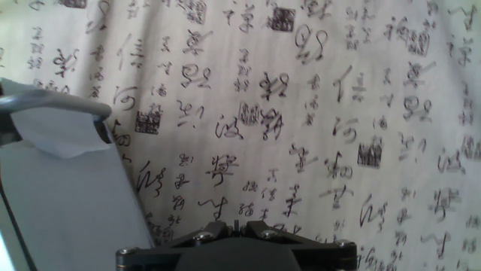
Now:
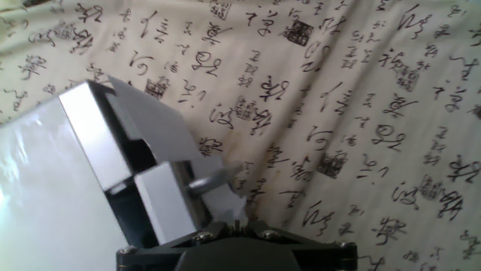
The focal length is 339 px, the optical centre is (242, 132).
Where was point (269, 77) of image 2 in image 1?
[59, 50]
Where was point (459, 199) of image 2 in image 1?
[279, 112]
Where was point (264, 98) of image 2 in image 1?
[60, 73]
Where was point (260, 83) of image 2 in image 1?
[51, 59]
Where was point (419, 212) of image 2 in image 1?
[246, 137]
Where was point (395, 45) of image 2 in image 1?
out of view
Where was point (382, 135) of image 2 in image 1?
[190, 74]
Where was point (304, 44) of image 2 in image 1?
[84, 6]
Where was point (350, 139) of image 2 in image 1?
[160, 88]
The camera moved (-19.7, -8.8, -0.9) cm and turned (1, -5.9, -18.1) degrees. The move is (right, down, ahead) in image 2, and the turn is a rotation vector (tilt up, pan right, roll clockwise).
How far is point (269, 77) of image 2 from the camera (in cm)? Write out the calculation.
In image 1: (59, 50)
Lens distortion: small
With the camera's turn undone = (59, 50) rotated by (-1, 5.9, 18.1) degrees = (133, 15)
Parallax in x = 133 − 269 = -136 px
Pixels from centre = 133 − 242 = -109 px
Depth = (focal length × move right − pixels from centre × move ahead) / parallax = (339 × (-19.7) − (-109) × (-0.9)) / (-136) = (-6678.3 − 98.1) / (-136) = -6776.4 / (-136) = 49.8 cm
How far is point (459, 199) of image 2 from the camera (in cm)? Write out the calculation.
In image 1: (279, 112)
Lens distortion: small
With the camera's turn undone = (279, 112) rotated by (-1, 5.9, 18.1) degrees = (318, 136)
Parallax in x = 318 − 459 = -141 px
Pixels from centre = 318 − 242 = 76 px
Depth = (focal length × move right − pixels from centre × move ahead) / parallax = (339 × (-19.7) − 76 × (-0.9)) / (-141) = (-6678.3 − (-68.4)) / (-141) = -6609.9 / (-141) = 46.9 cm
